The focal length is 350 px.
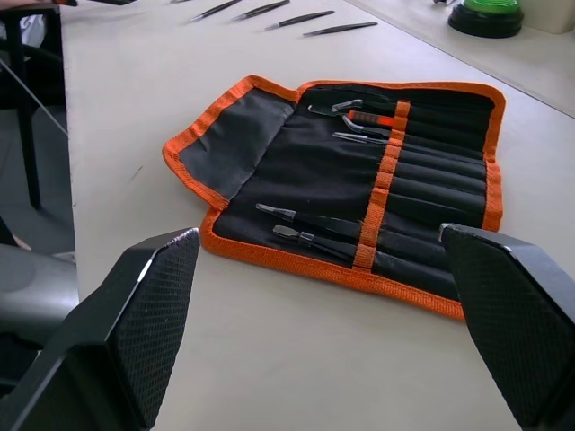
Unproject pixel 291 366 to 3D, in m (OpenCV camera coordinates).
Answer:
(0.002, 0.062, 0.140)

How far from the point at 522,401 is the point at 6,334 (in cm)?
39.0

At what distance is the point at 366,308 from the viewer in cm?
15.8

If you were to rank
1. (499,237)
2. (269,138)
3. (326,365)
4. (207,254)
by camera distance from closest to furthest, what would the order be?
(499,237) < (326,365) < (207,254) < (269,138)

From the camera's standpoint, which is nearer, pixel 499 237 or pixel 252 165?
pixel 499 237

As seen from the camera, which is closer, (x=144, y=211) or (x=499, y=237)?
(x=499, y=237)

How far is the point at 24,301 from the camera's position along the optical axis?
1.020 feet

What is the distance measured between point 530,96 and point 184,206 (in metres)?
0.286

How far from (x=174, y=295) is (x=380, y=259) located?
12.0 cm

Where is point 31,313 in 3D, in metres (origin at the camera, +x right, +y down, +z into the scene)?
(-0.229, 0.090, 0.309)

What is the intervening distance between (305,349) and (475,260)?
0.084 metres

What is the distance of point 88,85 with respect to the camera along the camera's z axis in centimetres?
32.9

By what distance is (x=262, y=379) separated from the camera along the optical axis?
0.137 metres

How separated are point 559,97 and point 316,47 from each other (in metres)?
0.230

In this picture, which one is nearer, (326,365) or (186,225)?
(326,365)

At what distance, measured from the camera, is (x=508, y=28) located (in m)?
0.395

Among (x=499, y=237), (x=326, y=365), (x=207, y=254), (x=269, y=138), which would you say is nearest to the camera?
(x=499, y=237)

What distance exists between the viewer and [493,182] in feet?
0.688

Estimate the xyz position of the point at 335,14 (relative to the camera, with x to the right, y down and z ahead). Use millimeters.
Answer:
(63, -261, 456)

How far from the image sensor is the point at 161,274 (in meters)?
0.073

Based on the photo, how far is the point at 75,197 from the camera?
8.67 inches

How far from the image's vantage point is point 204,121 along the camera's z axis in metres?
0.254

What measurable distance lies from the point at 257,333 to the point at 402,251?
84mm
